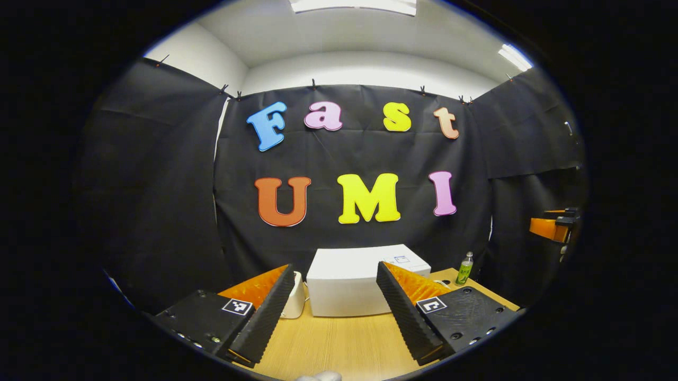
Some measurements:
1. Can you tell how far the spot at x=350, y=88 is from the camera?
I'd say 0.898 metres.
2. Any slim green bottle in view? True or false?
True
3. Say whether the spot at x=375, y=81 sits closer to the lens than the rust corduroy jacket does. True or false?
I can't find the rust corduroy jacket in this picture.
